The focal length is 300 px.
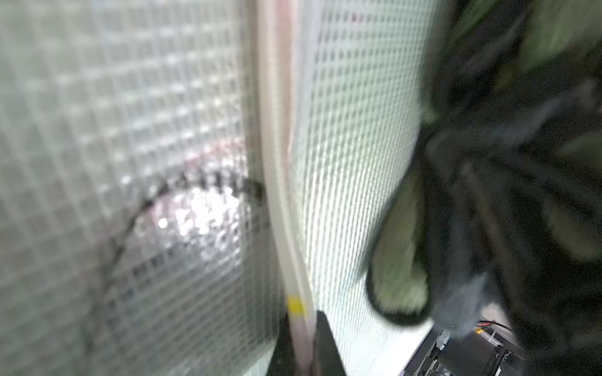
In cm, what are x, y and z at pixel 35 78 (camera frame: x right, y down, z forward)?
(-3.4, -1.3, 3.8)

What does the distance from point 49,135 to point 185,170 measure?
20mm

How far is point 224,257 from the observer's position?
0.253ft

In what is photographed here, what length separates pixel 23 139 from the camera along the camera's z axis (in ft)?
0.130

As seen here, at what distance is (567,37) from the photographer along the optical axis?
0.076 meters

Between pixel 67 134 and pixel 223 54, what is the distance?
25 mm

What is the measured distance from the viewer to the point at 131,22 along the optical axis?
0.039 meters

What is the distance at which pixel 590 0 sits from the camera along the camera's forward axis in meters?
0.071

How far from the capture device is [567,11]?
73mm

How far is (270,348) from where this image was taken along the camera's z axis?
0.110 metres

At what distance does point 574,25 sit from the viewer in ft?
0.243

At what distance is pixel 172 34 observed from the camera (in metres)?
0.042

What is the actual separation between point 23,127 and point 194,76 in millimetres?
23

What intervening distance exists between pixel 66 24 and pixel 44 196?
23 millimetres

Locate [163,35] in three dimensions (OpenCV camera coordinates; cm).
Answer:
(-2.0, -2.1, 4.2)

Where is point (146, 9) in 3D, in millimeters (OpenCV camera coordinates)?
(-21, -23, 40)
